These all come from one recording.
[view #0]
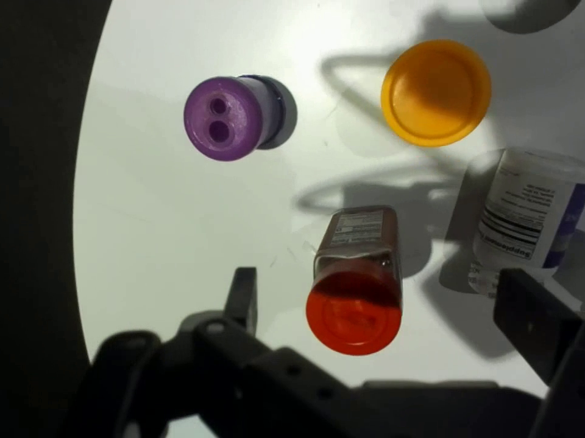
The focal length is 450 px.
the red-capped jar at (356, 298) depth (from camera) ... 20.5cm
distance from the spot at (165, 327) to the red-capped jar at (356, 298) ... 22.5cm
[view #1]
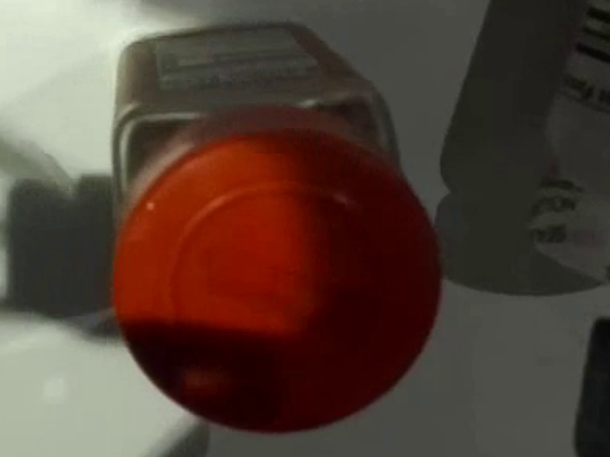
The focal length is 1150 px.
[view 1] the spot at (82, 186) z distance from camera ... 26.2cm
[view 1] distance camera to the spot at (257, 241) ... 15.5cm
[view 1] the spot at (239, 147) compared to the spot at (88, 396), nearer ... the spot at (239, 147)
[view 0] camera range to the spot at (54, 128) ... 33.5cm
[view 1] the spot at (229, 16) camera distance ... 25.4cm
